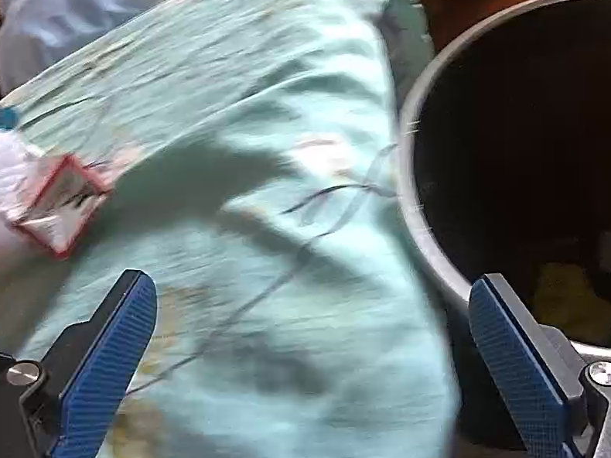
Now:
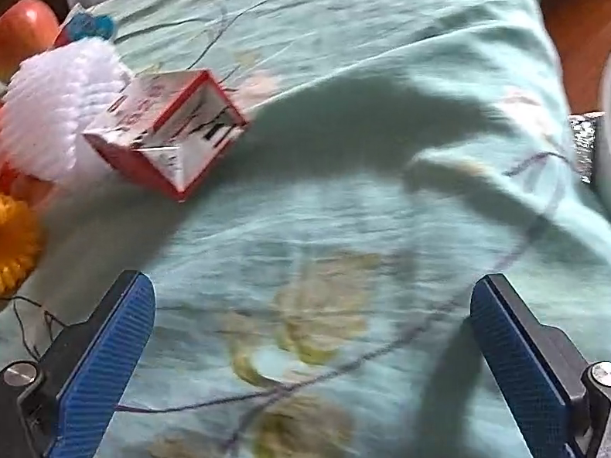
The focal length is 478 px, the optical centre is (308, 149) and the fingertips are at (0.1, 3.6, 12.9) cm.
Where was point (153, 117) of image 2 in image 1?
[34, 196]
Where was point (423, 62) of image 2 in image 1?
[236, 122]
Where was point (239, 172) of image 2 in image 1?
[107, 231]
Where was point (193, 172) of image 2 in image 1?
[70, 235]
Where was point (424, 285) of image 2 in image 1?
[216, 308]
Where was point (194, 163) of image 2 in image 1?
[69, 229]
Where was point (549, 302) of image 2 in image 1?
[309, 317]
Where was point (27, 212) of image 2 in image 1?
out of view
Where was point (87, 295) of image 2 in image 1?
[10, 340]
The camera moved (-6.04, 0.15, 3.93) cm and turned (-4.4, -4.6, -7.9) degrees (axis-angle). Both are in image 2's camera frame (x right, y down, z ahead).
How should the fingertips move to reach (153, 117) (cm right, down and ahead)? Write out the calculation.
In image 1: (34, 196)
Lens distortion: too large to triangulate
Depth ≈ 18.5 cm
Right of the camera ≈ -6.2 cm
Down from the camera ≈ -1.3 cm
Offset = (right, down, depth) − fingertips = (-6.2, -1.3, 18.5) − (0.1, 3.6, 12.9) = (-6.3, -4.9, 5.6) cm
Between the fingers? no
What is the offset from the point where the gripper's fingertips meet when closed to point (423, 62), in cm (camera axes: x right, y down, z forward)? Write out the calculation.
In image 1: (236, 122)
Lens distortion: small
Corrected for the turn = (236, 122) rotated by (4.4, 4.6, 7.9) degrees = (281, 78)
Disparity in x = 281 − 423 = -142 px
Pixels from centre = 281 − 308 = -27 px
Depth = (focal length × move right − pixels from centre × move ahead) ÷ disparity = (478 × (-6.04) − (-27) × 3.93) ÷ (-142) = (-2887.12 − (-106.11)) ÷ (-142) = -2781.01 ÷ (-142) = 19.6 cm
Right of the camera ≈ 4.9 cm
Down from the camera ≈ -3.7 cm
Offset = (right, down, depth) − fingertips = (4.9, -3.7, 19.6) − (0.1, 3.6, 12.9) = (4.8, -7.3, 6.7) cm
Between the fingers? no
